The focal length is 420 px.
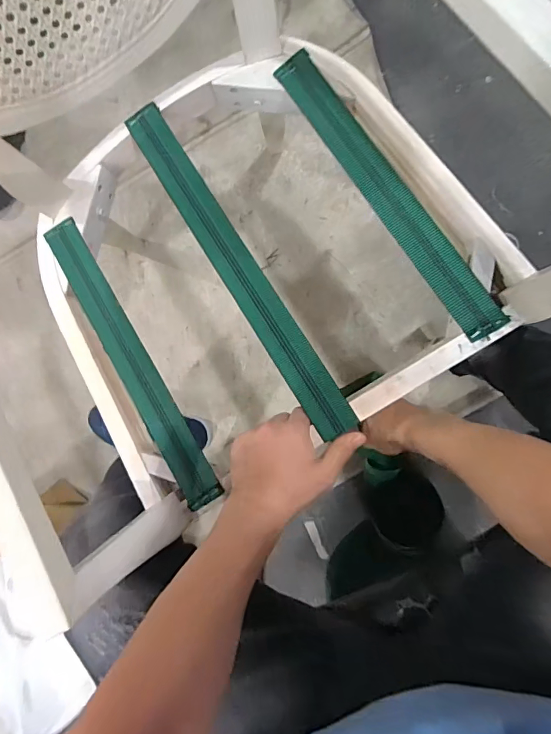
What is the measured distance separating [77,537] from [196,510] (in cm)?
13.4

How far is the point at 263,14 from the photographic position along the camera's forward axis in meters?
0.436

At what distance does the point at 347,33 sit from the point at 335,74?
0.529 m

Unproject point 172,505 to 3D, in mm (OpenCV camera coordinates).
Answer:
(-122, 158, 499)

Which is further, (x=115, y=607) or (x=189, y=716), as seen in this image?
(x=115, y=607)

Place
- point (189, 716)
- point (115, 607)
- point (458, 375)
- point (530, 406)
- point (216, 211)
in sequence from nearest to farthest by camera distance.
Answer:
1. point (189, 716)
2. point (115, 607)
3. point (216, 211)
4. point (530, 406)
5. point (458, 375)

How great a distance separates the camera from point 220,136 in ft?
2.976

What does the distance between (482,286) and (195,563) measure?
40.9 cm

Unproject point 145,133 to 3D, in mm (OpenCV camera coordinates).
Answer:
(-166, -299, 501)

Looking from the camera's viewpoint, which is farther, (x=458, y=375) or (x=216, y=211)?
(x=458, y=375)

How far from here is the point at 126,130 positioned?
0.510 metres

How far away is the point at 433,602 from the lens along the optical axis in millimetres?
485

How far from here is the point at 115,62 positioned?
40.8 centimetres

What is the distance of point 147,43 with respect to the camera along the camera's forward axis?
16.10 inches

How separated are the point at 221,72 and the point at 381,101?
199 mm

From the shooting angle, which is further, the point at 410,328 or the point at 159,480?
the point at 410,328

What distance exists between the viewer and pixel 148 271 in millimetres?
942

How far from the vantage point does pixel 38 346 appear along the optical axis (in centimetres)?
98.2

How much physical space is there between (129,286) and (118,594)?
26.75 inches

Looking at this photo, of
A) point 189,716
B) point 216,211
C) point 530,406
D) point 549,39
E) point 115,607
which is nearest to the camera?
point 549,39

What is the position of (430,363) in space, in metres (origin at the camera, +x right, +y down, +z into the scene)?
(0.168, -0.007, 0.487)

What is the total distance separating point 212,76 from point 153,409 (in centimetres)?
42.4

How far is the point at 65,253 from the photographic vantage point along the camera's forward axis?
515mm
